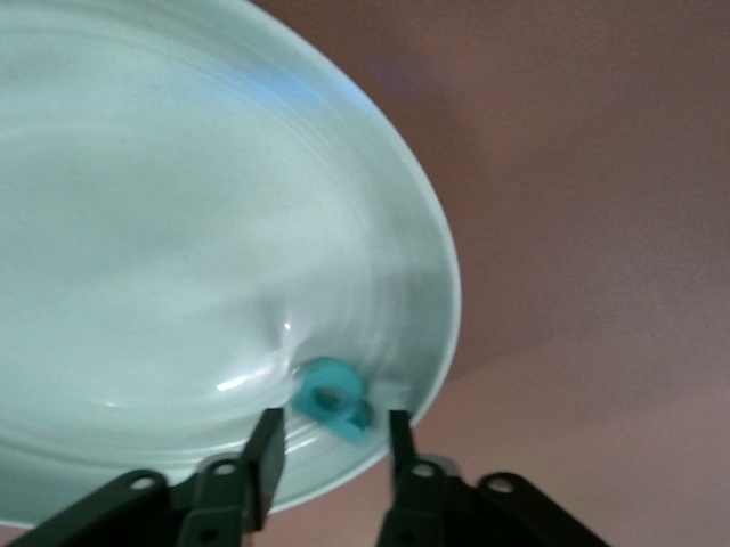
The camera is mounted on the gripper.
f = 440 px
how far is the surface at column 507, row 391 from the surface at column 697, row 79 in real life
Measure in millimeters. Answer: About 129 mm apart.
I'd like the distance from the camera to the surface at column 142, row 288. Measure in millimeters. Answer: Depth: 128 mm.
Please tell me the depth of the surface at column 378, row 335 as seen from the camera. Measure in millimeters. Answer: The depth is 131 mm.
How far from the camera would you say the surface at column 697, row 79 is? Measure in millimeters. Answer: Close to 117 mm.
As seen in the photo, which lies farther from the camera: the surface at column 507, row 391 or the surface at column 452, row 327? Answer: The surface at column 507, row 391 sits farther back.
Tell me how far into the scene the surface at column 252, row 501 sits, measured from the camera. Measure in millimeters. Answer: Estimated at 118 mm.
